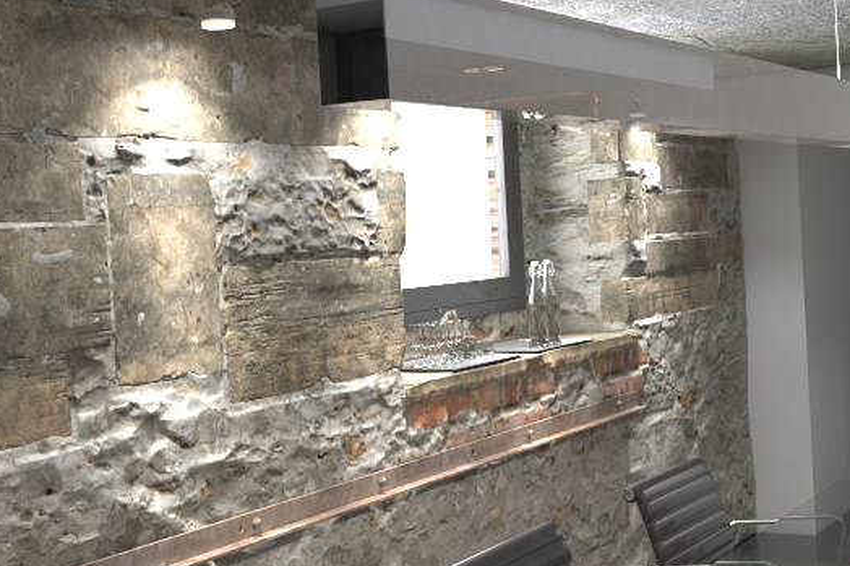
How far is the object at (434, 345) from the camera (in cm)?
454.3
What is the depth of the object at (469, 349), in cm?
473.2
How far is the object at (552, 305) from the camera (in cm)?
513.3
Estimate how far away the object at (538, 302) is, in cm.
505.3
